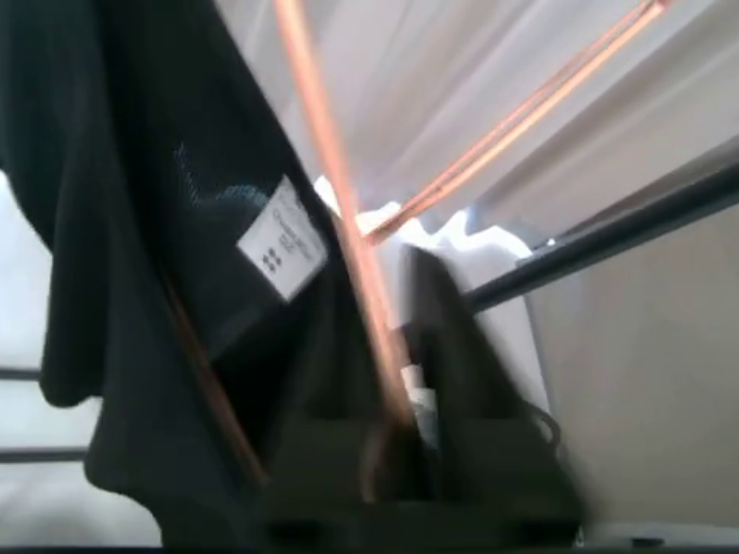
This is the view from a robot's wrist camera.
(1) Length of the straight line joining pixel <525, 202> and pixel <719, 513>?
A. 1475 mm B. 831 mm C. 264 mm D. 469 mm
Solution: B
(2) Estimate depth: pixel <715, 293>.
A. 710 mm B. 1159 mm
Solution: B
(3) please estimate depth for pixel <719, 513>
A. 621 mm B. 1091 mm
Solution: B
(4) How far does the camera sit from pixel <722, 287>?
A. 668 mm B. 1965 mm C. 390 mm D. 1146 mm
Solution: D
(5) Pixel <525, 202> or pixel <658, 128>: which one is nearer the camera?
A. pixel <525, 202> B. pixel <658, 128>
Solution: B
(6) How far away from the viewer does pixel <441, 134> sit?
A. 1041 mm B. 1480 mm
Solution: A
(7) Say the depth of pixel <682, 523>.
A. 1144 mm B. 565 mm C. 279 mm
Solution: A
